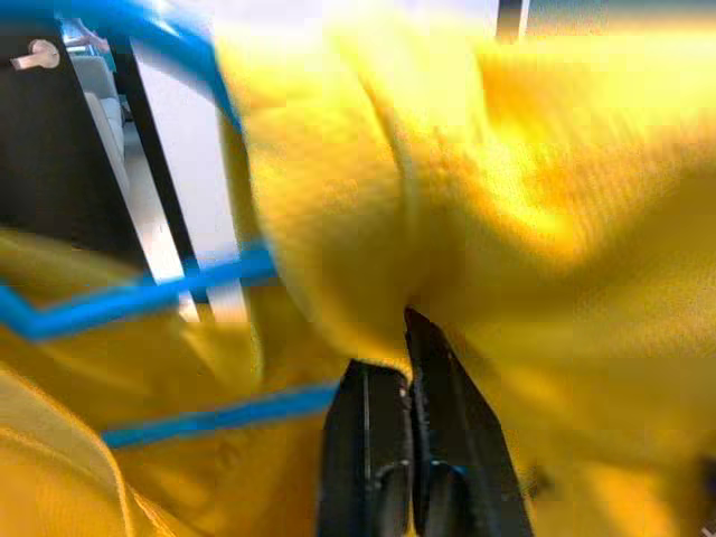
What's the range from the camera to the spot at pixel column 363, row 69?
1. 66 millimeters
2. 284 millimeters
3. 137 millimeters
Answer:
1
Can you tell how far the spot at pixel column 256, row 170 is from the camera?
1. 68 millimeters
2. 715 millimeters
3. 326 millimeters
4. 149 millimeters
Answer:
1
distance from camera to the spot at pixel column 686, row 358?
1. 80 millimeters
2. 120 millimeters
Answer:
1
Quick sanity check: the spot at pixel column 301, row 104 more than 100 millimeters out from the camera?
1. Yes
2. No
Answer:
2
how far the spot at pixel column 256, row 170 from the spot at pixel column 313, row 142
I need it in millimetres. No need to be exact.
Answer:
10 millimeters
